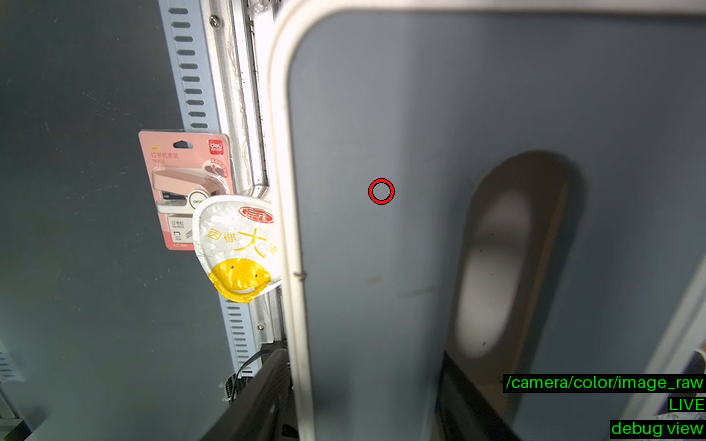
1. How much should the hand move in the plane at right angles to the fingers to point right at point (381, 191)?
The offset is 0.6 cm right and 6.7 cm up.
